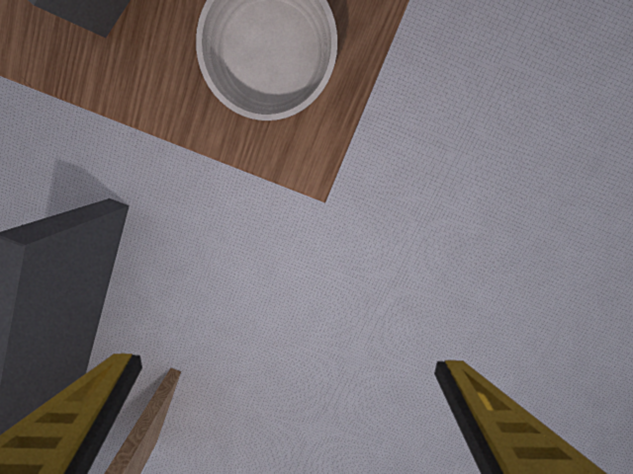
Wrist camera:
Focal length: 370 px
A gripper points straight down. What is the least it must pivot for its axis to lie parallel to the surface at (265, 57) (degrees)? 90 degrees
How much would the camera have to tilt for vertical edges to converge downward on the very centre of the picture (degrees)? 15 degrees
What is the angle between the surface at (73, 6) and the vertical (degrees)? 0 degrees
